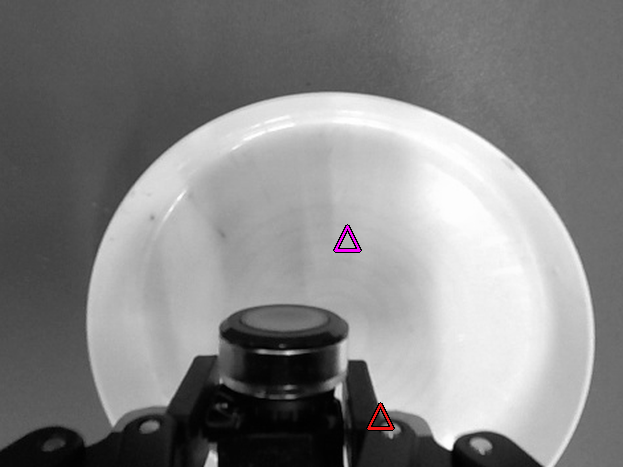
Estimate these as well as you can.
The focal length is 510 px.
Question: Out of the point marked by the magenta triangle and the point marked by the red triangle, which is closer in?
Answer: point marked by the red triangle

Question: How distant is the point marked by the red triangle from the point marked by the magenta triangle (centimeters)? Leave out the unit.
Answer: 7.7

